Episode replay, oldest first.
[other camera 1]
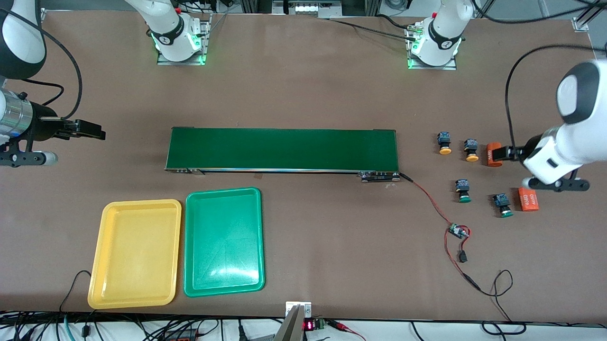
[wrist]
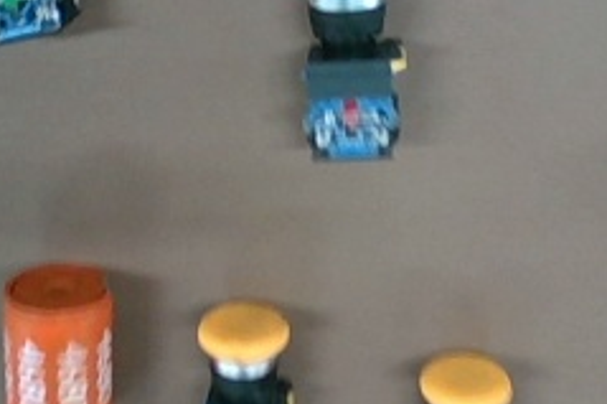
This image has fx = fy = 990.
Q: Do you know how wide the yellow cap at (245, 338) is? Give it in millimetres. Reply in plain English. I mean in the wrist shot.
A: About 40 mm.
